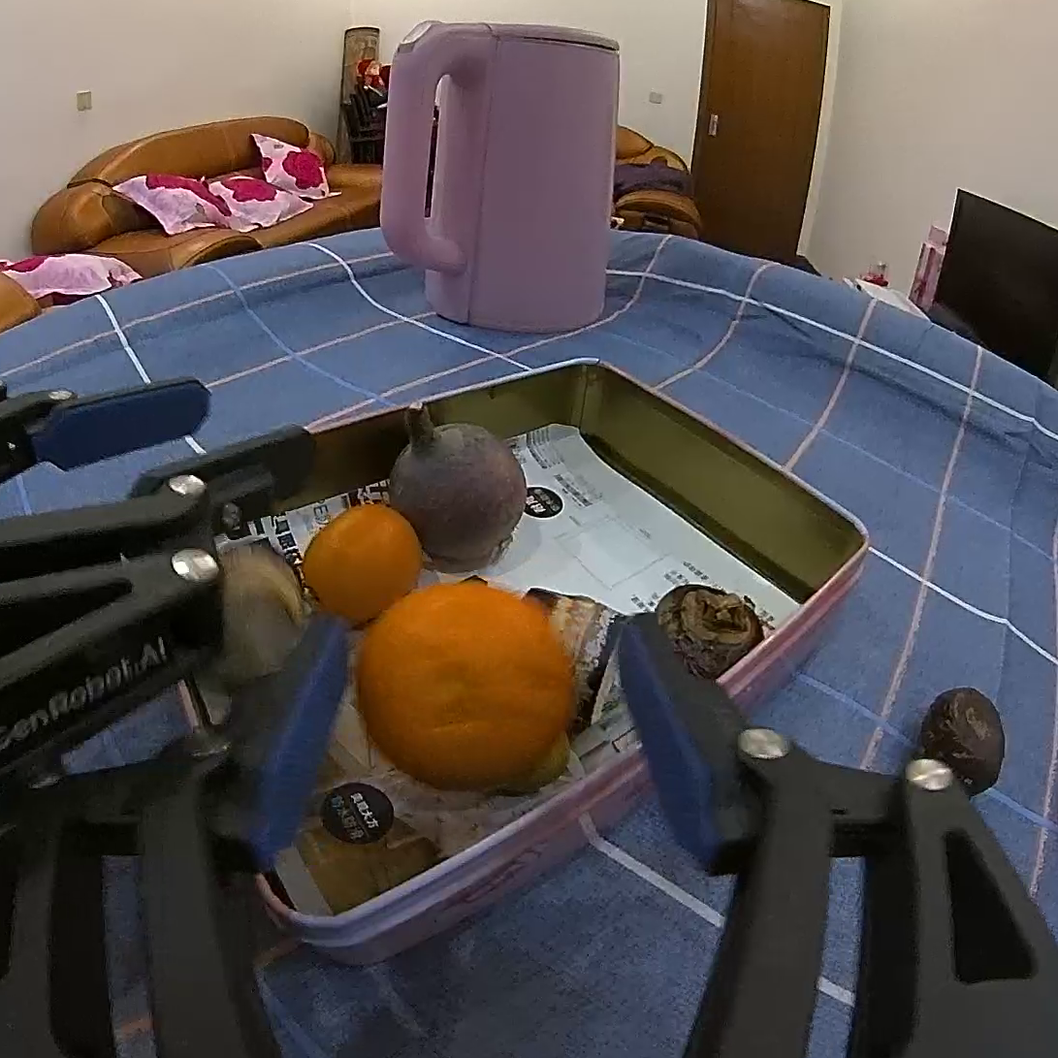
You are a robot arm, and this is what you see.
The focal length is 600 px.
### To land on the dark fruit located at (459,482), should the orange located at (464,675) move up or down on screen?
up

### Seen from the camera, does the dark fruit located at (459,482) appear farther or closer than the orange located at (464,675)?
farther

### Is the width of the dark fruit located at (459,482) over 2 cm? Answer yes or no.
yes

